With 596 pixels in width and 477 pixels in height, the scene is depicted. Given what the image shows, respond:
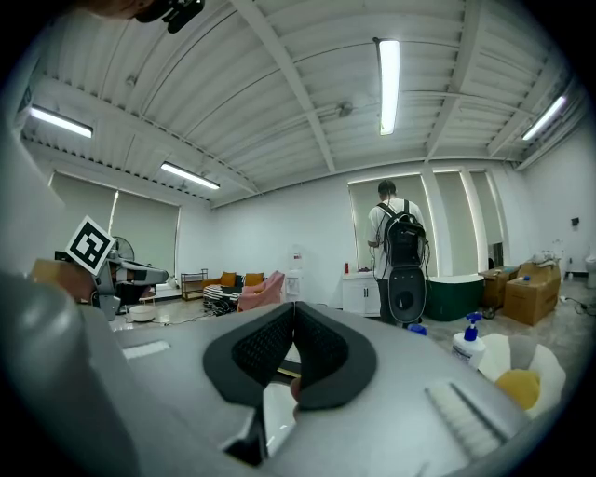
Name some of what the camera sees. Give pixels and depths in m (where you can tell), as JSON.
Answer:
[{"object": "white bottle", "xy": [469, 343]}, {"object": "round table", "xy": [499, 359]}, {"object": "person", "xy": [378, 222], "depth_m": 1.202}]

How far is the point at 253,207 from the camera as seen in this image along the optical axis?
3452 millimetres

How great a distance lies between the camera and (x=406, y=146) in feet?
6.18

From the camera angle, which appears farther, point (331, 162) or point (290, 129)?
point (331, 162)

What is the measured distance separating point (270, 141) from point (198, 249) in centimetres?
340.7

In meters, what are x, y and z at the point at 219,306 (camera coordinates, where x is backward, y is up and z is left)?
(-2.470, -1.461, 1.540)

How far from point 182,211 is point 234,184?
5.488 feet

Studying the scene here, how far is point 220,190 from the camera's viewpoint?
3.32m

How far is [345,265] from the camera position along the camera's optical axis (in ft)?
7.51

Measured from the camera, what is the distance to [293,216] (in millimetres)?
2979

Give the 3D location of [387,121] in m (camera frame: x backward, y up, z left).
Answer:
(-1.197, 1.308, -1.075)

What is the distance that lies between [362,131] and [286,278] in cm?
271.5

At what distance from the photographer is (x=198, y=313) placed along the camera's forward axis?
2147 mm

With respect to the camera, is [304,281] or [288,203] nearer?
[304,281]

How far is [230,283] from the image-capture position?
3158 mm

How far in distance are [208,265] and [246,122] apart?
149.45 inches

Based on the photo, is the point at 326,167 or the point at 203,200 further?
the point at 203,200

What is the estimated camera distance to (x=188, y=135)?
1.51 metres
